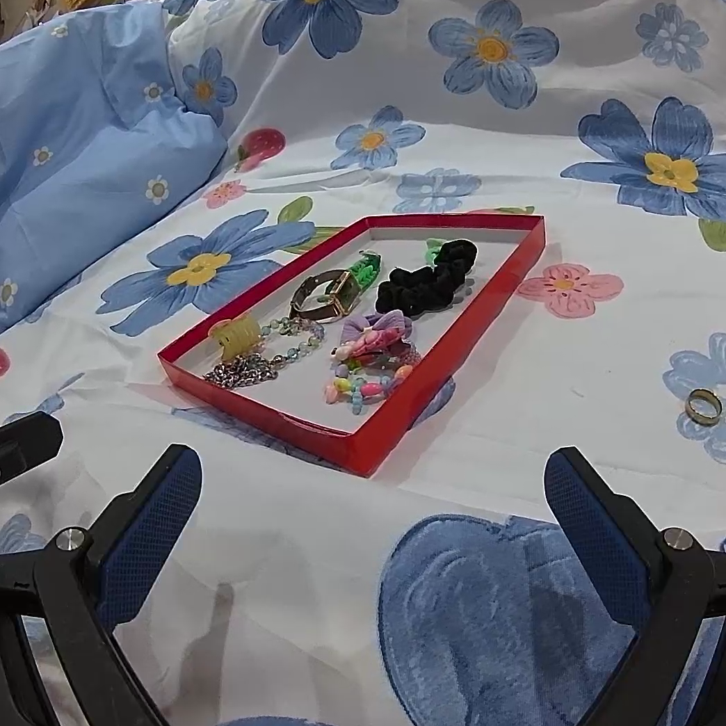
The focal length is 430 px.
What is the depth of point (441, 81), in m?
0.540
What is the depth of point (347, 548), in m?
0.139
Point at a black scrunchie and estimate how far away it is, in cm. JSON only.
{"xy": [424, 290], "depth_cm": 31.5}
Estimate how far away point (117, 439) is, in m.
0.191
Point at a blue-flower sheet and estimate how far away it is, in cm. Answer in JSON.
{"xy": [695, 126], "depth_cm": 40.9}
